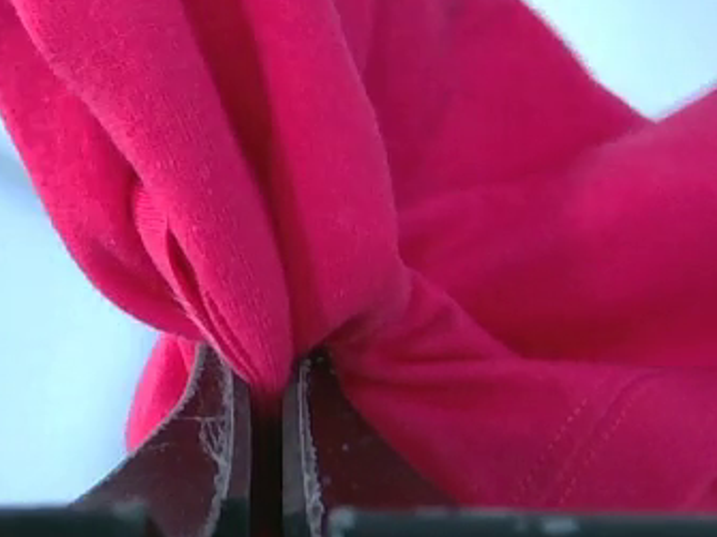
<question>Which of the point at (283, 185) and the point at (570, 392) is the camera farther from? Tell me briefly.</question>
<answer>The point at (570, 392), I'd say.</answer>
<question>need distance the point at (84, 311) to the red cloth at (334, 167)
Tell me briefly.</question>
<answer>I get 1011 mm.</answer>
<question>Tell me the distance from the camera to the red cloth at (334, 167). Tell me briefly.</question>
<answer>Estimated at 123 mm.</answer>
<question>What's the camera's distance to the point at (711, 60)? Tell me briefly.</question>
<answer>669 mm or so.</answer>
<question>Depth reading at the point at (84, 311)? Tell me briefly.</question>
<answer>Roughly 1068 mm.</answer>
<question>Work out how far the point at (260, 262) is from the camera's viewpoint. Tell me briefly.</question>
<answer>Estimated at 116 mm.</answer>
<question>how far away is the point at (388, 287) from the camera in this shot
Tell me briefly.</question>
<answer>Estimated at 129 mm.</answer>
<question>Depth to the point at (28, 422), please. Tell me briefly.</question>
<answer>988 mm from the camera.</answer>
